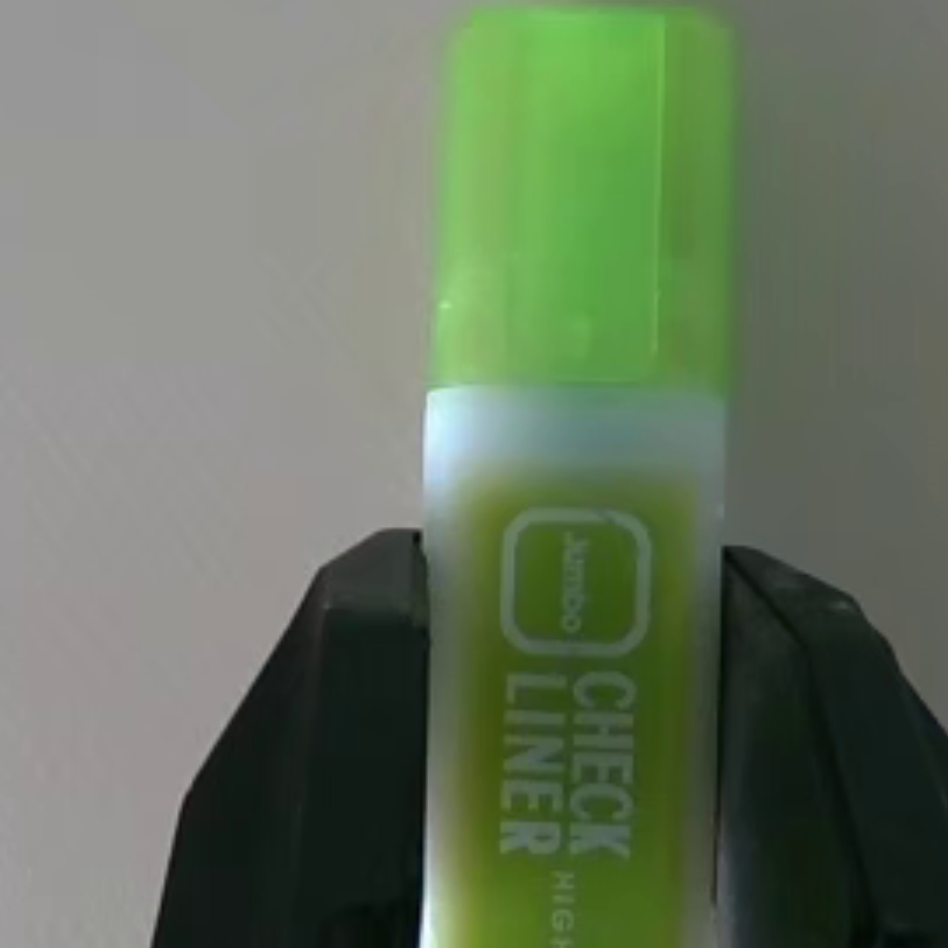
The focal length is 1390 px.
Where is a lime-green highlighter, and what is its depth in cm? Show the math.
Pixel: (578, 411)
Edge pixels: (428, 562), (718, 571)
Size in pixels = sqrt((718 - 428)^2 + (571 - 562)^2) = 290 px
True size ≈ 2.2 cm
Depth = focal length * true size / size in pixels = 1390 * 2.2 / 290 = 10.5 cm
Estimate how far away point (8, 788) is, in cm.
13.2
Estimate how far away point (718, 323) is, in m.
0.105
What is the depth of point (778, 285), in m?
0.128
